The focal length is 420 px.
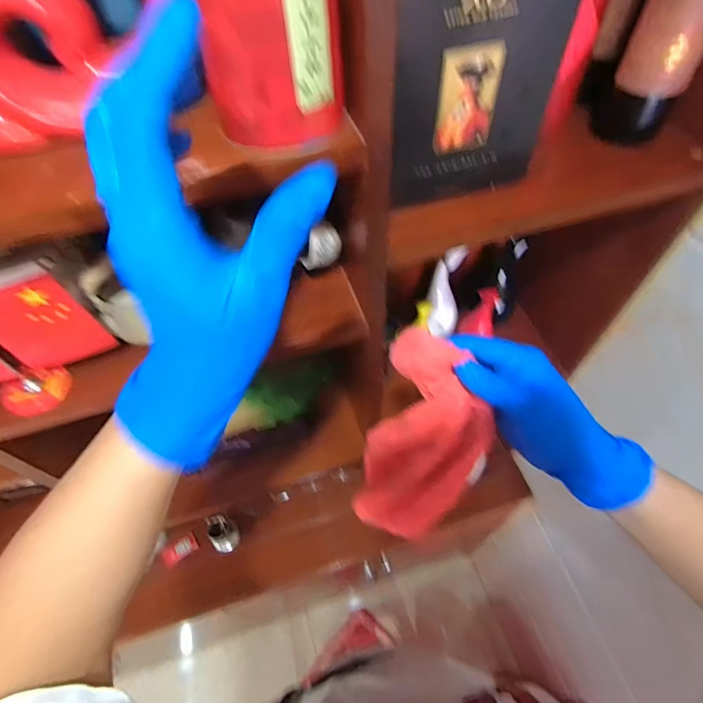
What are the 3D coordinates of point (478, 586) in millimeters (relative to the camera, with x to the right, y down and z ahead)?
(529, 978, 1755)

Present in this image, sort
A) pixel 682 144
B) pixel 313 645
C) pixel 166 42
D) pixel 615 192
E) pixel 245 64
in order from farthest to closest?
pixel 313 645, pixel 615 192, pixel 682 144, pixel 245 64, pixel 166 42

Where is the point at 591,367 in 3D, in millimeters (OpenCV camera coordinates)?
(421, 28, 742)

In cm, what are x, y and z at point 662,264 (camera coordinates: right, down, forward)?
(41.8, -11.7, 56.8)

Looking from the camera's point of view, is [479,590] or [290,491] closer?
[290,491]

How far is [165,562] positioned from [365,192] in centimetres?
102.8

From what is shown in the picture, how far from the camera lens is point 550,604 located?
3.903 ft

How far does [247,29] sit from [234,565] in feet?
3.706

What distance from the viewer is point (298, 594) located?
5.896ft

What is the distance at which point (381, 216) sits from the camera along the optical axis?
338mm

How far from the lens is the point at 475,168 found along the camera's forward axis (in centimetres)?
39.9

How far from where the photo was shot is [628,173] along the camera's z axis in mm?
495

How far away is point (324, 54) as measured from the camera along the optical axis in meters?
0.245

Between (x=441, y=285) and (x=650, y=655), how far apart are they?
87.8 cm

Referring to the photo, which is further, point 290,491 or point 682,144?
point 290,491

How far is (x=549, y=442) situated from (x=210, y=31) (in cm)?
32.8

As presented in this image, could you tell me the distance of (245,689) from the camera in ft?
5.527

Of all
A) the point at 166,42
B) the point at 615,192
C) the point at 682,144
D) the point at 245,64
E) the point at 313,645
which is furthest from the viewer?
the point at 313,645

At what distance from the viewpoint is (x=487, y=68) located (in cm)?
32.1

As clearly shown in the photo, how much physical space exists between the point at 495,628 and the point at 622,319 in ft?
5.121

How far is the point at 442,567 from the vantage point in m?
1.796

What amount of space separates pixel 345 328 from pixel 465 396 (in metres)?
0.182

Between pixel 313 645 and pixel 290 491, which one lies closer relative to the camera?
pixel 290 491
